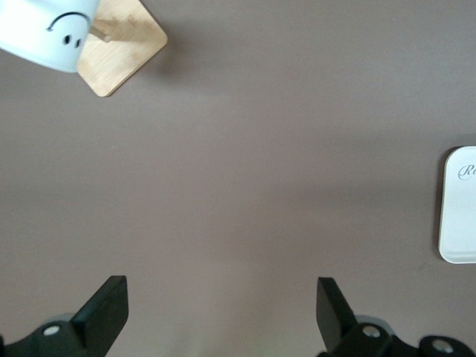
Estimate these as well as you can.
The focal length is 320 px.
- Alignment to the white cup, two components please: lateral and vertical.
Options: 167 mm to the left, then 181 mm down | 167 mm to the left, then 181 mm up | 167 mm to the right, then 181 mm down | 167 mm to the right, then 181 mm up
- 167 mm to the left, then 181 mm up
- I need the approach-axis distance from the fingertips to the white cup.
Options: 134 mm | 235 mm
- 134 mm
